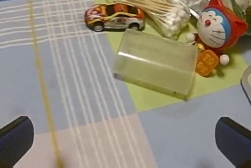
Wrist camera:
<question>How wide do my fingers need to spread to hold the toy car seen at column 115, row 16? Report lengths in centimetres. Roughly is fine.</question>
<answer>My estimate is 3 centimetres.</answer>
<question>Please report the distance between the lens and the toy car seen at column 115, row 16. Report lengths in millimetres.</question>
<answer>Maybe 288 millimetres.</answer>
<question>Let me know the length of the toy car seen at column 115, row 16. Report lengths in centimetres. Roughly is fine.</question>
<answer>Roughly 6 centimetres.</answer>
